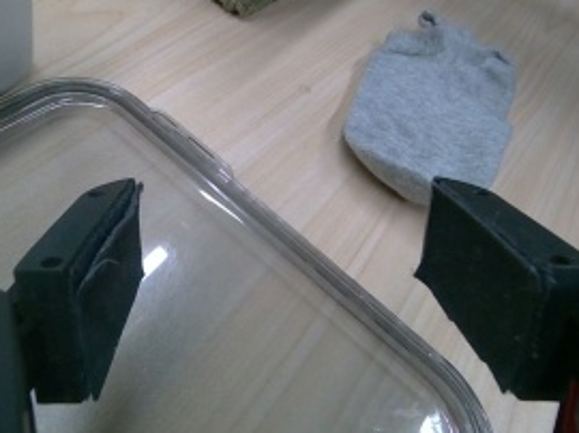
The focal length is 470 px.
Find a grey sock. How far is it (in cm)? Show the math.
Position in the image: (432, 99)
Edge pixels: (358, 76), (505, 149)
Span in the image = sqrt((505 - 358)**2 + (149 - 76)**2) = 164 px
Physical span ~ 7.6 cm
Distance from the camera = focal length * physical span / span in the image = 470 * 7.6 / 164 = 21.8 cm
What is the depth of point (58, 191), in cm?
15.6
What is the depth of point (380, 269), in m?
0.175
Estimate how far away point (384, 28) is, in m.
0.272
